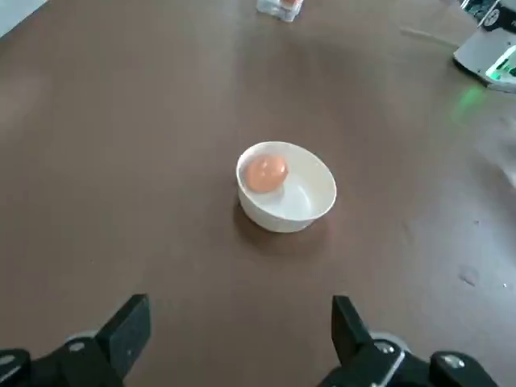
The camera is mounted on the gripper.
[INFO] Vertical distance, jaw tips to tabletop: 15.2 cm
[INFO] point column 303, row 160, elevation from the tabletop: 4.1 cm
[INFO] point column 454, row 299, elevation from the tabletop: 0.0 cm
